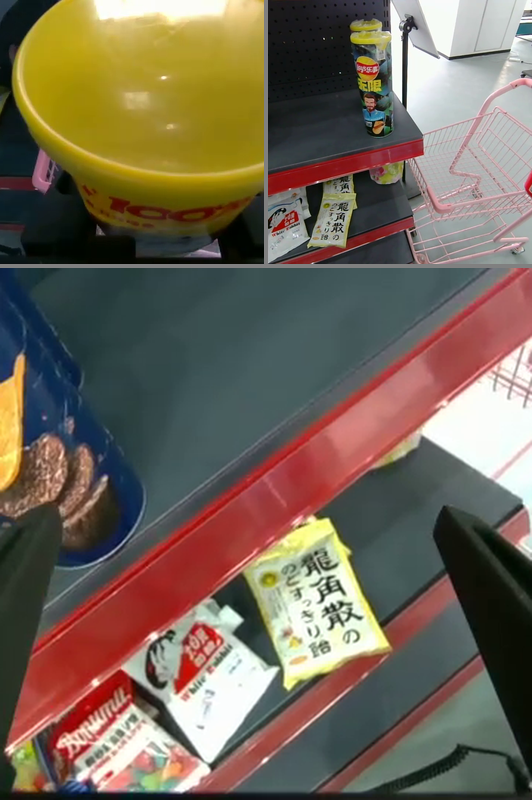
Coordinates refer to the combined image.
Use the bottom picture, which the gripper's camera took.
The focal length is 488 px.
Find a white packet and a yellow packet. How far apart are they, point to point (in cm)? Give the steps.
White packet: at (204, 674), depth ~ 60.0 cm
Yellow packet: at (316, 607), depth ~ 60.5 cm
Offset in the image plane ~ 16.2 cm
Depth offset = 60.5 - 60.0 = 0.5 cm
Distance = sqrt(offset in the image plane**2 + depth offset**2) = sqrt(16.2**2 + 0.5**2) = 16.2 cm
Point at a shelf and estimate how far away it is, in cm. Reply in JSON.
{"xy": [231, 370], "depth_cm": 27.2}
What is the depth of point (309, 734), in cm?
93.3
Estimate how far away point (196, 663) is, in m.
0.605
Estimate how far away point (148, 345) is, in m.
0.313
